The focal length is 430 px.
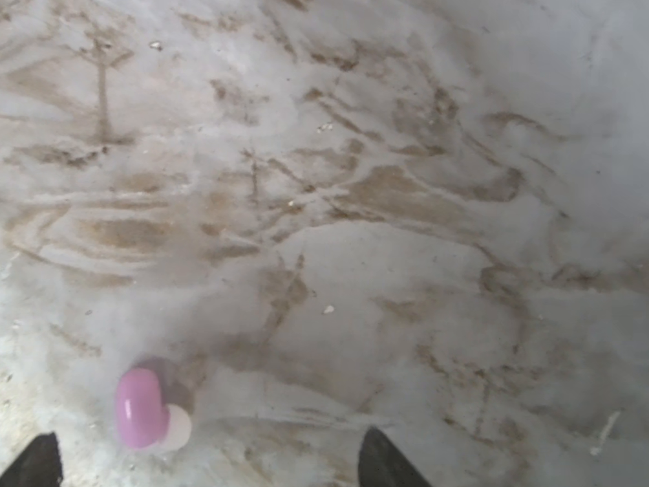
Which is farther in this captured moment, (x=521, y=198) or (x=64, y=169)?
(x=521, y=198)

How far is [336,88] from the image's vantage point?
15.7 cm

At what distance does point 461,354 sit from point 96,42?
162 millimetres

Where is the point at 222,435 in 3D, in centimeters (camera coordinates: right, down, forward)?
(-3.5, 5.9, 14.5)

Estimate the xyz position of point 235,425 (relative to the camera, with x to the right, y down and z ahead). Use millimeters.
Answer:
(-30, 56, 146)

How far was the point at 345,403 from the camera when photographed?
0.159m

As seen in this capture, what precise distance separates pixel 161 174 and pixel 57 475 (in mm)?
85

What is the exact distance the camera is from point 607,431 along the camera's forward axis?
0.194 metres

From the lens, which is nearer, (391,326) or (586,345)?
(391,326)

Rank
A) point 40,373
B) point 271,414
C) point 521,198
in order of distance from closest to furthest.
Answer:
point 40,373, point 271,414, point 521,198

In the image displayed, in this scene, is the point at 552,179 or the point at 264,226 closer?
the point at 264,226

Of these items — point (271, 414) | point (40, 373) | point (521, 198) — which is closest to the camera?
point (40, 373)

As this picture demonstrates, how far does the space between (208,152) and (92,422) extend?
0.091 metres

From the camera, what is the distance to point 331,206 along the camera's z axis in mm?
157

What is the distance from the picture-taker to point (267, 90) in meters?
0.148

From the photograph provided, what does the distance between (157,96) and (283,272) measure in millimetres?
71

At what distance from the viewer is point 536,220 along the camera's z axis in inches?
7.22

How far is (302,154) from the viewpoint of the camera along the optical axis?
15.3 centimetres

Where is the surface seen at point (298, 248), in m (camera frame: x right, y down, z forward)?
(-0.010, 0.001, 0.153)

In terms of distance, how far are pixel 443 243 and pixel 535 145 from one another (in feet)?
0.164

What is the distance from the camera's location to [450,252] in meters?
0.172

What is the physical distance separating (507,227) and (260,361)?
0.100 meters

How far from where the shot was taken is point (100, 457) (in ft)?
0.430
